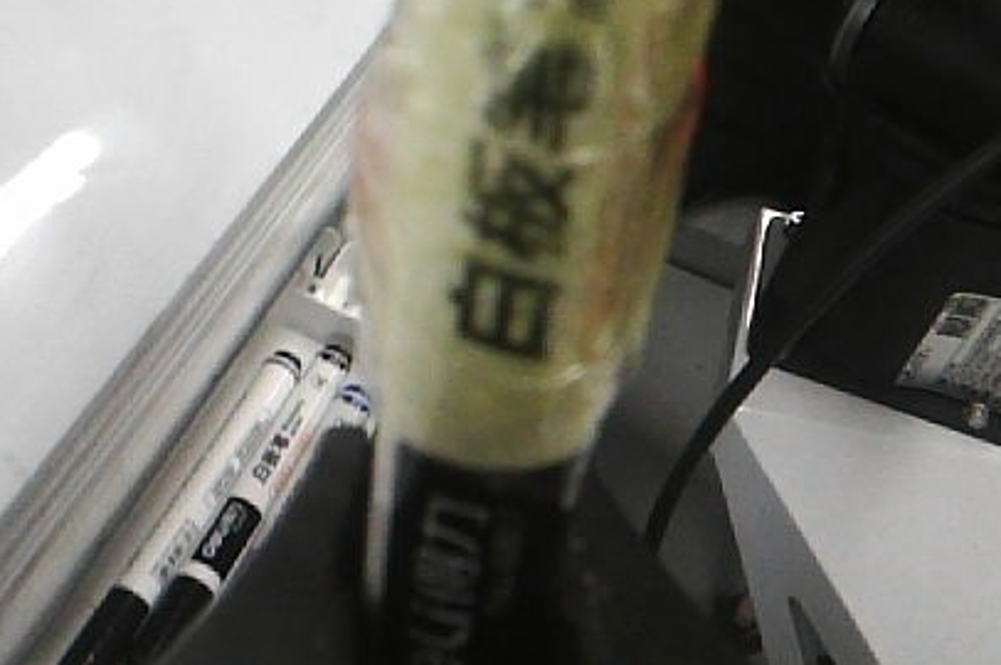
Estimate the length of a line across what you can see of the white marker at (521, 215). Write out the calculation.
True size: about 2.2 cm
Edges: (354, 188), (668, 240)
Apparent size = sqrt((668 - 354)^2 + (240 - 188)^2) = 318 px
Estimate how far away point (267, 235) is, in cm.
29.7
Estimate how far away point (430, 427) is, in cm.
8.2
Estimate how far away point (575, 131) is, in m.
0.07
